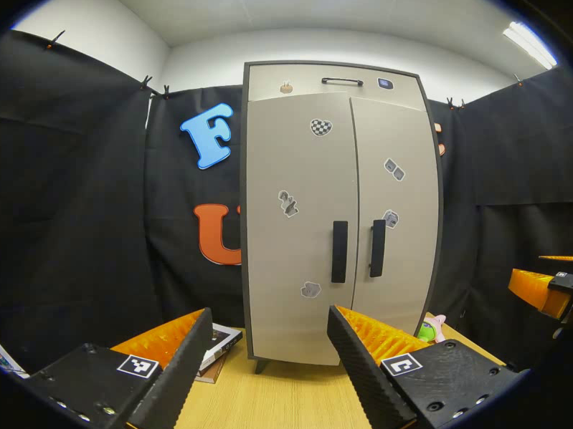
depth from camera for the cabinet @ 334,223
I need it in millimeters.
Roughly 405 mm from the viewpoint.
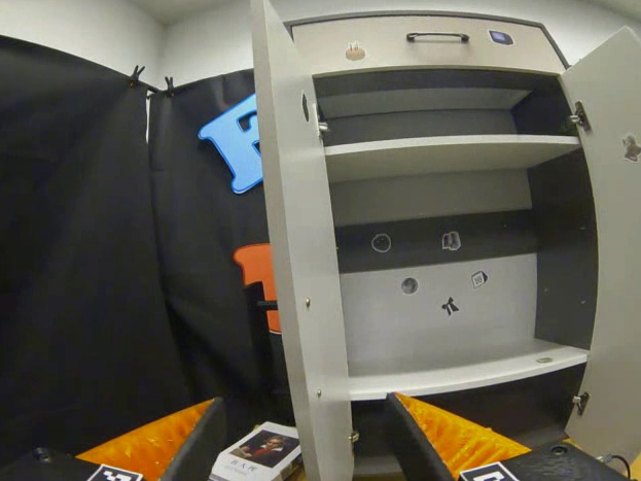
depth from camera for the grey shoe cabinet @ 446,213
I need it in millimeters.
Roughly 658 mm from the viewpoint.
